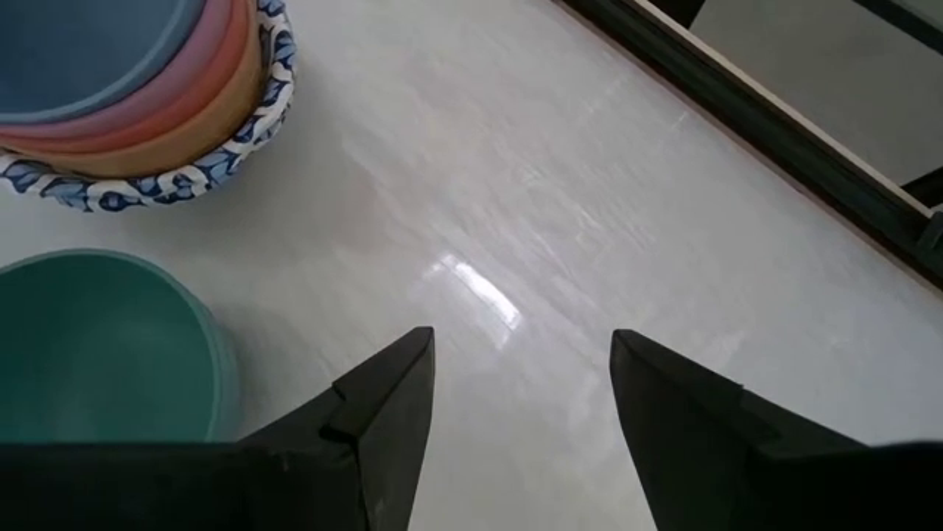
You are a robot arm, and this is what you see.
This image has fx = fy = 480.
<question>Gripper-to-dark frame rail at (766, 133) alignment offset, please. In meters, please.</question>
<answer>0.190m right and 0.029m up.</answer>
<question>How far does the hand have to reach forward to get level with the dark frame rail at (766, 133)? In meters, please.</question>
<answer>Approximately 0.243m.</answer>
